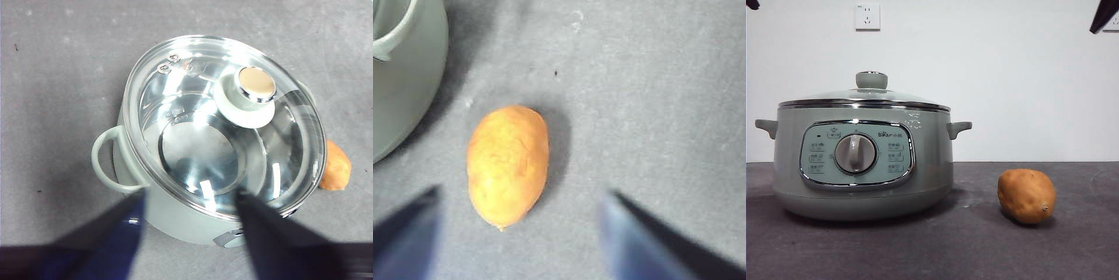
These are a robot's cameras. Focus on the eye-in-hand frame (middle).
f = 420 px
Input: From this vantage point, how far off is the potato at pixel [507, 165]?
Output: 301 millimeters.
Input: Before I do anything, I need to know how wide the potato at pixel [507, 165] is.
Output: 63 millimeters.
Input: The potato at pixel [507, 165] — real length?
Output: 90 millimeters.
